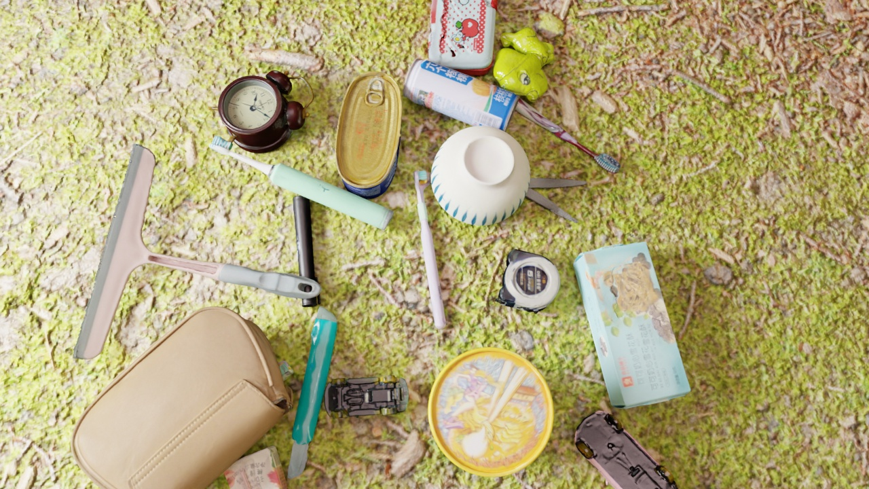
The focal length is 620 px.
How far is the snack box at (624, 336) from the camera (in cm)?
69.3
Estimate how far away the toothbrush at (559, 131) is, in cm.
77.0
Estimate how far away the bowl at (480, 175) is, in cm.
71.3
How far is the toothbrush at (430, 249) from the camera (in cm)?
72.8
